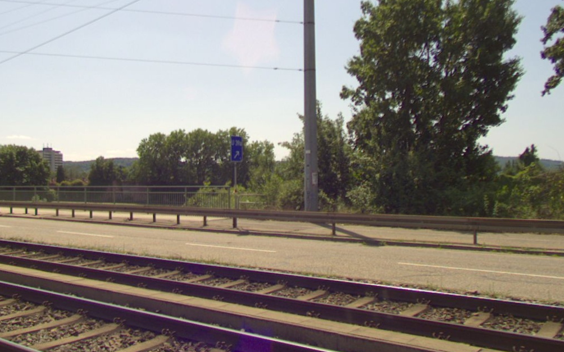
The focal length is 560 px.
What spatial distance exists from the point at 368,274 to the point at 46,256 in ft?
21.2

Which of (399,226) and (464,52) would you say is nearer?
(399,226)

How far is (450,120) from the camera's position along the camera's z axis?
2475cm

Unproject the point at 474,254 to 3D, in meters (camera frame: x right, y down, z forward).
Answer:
(4.59, 1.85, 14.64)

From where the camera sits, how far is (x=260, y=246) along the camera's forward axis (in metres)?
15.6

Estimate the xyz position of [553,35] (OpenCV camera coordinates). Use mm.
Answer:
(9231, -4744, 21305)

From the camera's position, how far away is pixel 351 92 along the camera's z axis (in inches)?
1093

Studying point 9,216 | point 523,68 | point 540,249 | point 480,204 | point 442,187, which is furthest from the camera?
point 9,216

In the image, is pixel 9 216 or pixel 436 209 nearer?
pixel 436 209

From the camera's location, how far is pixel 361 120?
2670 cm

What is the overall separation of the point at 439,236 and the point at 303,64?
8.68 metres

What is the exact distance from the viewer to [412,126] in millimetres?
24559

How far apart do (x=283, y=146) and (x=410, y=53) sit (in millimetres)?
6321

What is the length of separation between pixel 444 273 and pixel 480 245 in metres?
5.13

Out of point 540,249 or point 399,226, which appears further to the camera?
point 399,226

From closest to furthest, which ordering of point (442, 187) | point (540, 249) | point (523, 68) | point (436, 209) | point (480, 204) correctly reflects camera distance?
point (540, 249) → point (480, 204) → point (436, 209) → point (442, 187) → point (523, 68)

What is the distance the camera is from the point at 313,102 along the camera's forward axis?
74.3 ft

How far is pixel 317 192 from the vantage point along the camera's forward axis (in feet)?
74.2

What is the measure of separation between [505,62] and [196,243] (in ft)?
52.7

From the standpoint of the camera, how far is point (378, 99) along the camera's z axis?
23607mm

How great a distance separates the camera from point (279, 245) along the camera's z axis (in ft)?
52.6

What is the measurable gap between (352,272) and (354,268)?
0.68 meters

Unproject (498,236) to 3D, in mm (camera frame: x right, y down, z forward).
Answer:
(6367, 1752, 18176)
